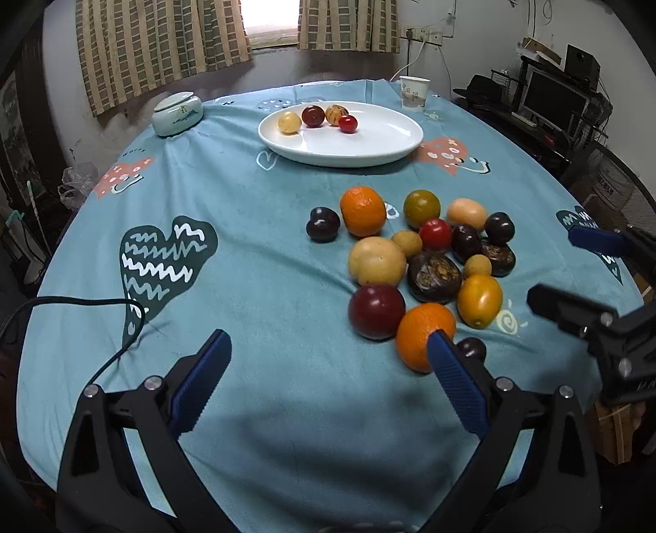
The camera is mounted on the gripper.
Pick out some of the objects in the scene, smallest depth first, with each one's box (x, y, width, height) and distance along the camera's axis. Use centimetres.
1. yellow tomato: [457, 274, 46, 55]; 15.7 cm
2. dark brown dried mushroom: [407, 251, 55, 52]; 17.8 cm
3. pale yellow round fruit: [348, 237, 58, 49]; 18.1 cm
4. pale yellow round fruit: [463, 254, 29, 24]; 18.5 cm
5. dark brown dried mushroom: [481, 239, 35, 38]; 19.2 cm
6. pale yellow round fruit: [392, 230, 31, 29]; 20.6 cm
7. red cherry tomato: [419, 218, 33, 33]; 20.6 cm
8. pale yellow round fruit: [447, 198, 41, 33]; 21.6 cm
9. pale yellow round fruit: [278, 111, 24, 23]; 35.9 cm
10. red cherry tomato: [338, 115, 20, 18]; 36.6 cm
11. white oval plate: [258, 101, 165, 67]; 37.8 cm
12. white lidded ceramic jar: [151, 91, 52, 46]; 42.9 cm
13. white paper cup: [399, 76, 31, 35]; 44.6 cm

